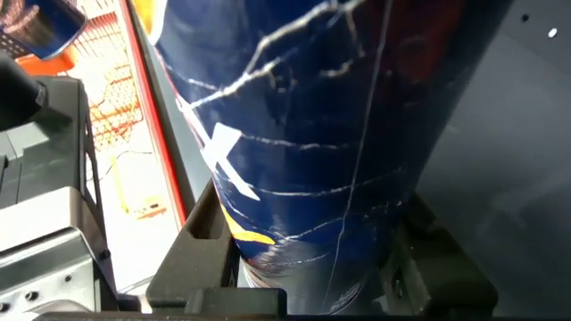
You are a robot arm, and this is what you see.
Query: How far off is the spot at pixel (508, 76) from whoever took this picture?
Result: About 23.3 centimetres.
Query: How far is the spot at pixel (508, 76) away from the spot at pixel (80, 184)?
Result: Around 43.0 centimetres, point to point.
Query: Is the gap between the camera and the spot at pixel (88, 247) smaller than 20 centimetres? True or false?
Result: False
